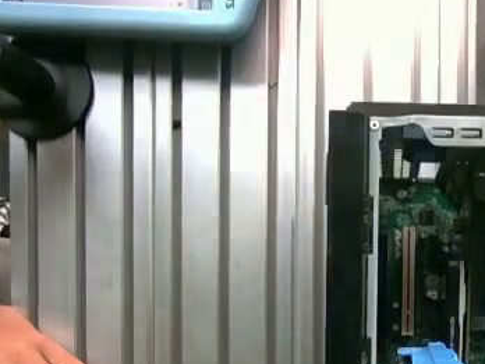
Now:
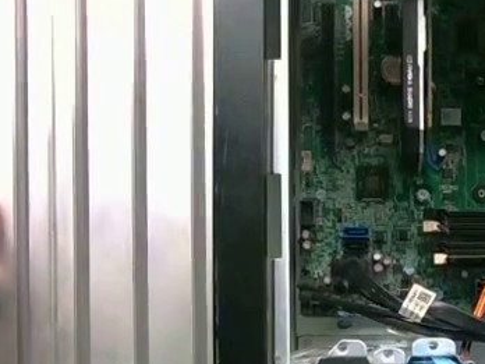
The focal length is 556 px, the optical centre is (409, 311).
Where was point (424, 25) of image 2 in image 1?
[464, 292]
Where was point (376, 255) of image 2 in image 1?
out of view
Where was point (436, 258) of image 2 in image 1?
out of view
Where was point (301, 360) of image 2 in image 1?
out of view
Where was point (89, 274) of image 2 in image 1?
out of view
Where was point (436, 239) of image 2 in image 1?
out of view
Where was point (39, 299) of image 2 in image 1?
out of view
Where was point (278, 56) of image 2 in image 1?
out of view
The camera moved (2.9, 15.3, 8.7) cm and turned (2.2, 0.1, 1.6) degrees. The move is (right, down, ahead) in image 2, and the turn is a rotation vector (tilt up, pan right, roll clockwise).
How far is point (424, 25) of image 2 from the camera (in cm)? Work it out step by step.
Same point in image 1: (464, 292)
Lens distortion: small
With the camera's turn undone = (464, 292) rotated by (-2.2, -0.1, -1.6) degrees = (463, 312)
Shift in y = 312 - 25 = 287 px
Pixels from centre = 312 - 311 = 1 px
Depth = (focal length · move down - pixels from centre · move ahead) / shift = (556 · 15.3 - 1 · 8.7) / 287 = (8506.8 - 8.7) / 287 = 8498.1 / 287 = 29.6 cm
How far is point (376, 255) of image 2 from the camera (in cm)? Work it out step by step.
Same point in image 1: out of view, so can't triangulate
Depth by eye ≈ 35.0 cm
